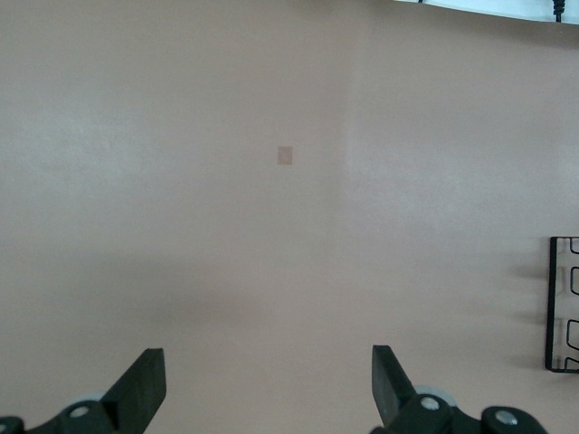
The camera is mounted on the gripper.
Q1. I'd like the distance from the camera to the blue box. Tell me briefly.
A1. I can't tell, because I don't see any blue box.

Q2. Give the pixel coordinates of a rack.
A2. (563, 303)

